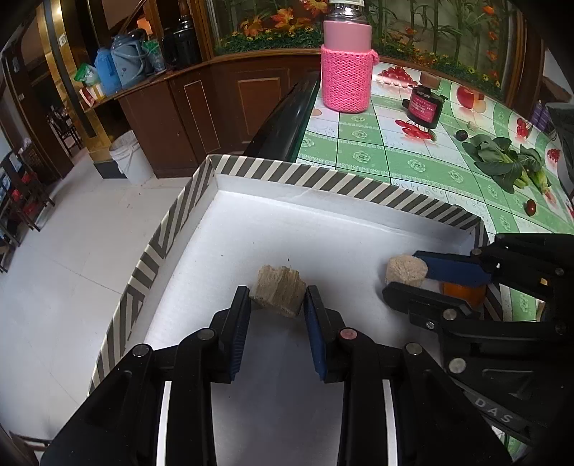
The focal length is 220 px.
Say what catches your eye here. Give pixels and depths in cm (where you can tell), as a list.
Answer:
- white floor [72, 269]
- dark jar [423, 104]: 23.7 cm
- orange [461, 292]: 10.4 cm
- green tiled tablecloth [395, 161]: 21.2 cm
- pink knit-covered jar [346, 72]: 22.7 cm
- white tray [323, 186]: 14.9 cm

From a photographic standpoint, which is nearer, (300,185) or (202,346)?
(202,346)

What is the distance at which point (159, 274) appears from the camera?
12.0cm

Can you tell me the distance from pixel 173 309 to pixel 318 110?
31.6 cm

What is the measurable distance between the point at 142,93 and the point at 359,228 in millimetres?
1320

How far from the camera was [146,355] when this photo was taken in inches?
2.38

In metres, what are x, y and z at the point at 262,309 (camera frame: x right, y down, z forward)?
(-0.008, 0.043, 0.124)

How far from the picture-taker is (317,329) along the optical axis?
0.271 feet

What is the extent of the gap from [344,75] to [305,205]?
21.9cm

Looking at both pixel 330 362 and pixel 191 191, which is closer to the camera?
pixel 330 362

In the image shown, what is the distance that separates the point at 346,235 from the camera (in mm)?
152

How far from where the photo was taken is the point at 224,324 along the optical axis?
0.085 m

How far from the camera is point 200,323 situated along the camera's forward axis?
11.9 cm

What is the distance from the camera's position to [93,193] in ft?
5.024

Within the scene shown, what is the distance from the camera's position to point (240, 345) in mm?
87

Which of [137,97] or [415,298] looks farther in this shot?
[137,97]

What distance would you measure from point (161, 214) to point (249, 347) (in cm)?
133.5

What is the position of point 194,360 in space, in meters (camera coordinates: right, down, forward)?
(-0.027, 0.042, 0.062)
